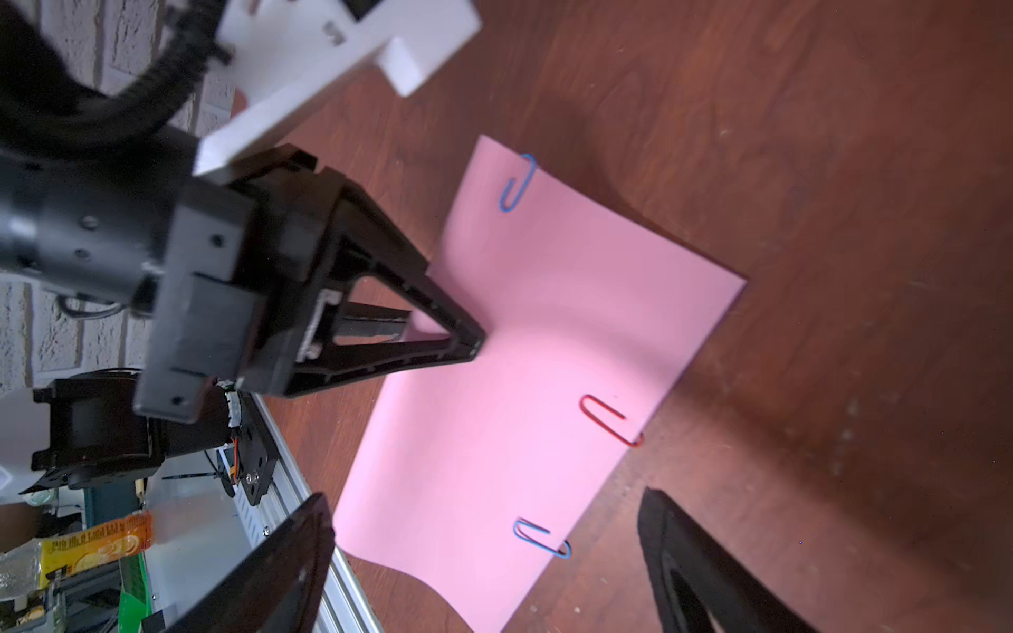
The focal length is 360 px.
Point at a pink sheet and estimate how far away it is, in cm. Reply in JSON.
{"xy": [547, 328], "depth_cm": 16.4}
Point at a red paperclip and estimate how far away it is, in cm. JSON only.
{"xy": [608, 420], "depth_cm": 15.0}
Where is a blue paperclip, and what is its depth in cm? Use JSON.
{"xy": [539, 539], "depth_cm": 16.8}
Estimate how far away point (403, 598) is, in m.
0.224
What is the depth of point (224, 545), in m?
0.404
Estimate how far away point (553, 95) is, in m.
0.168
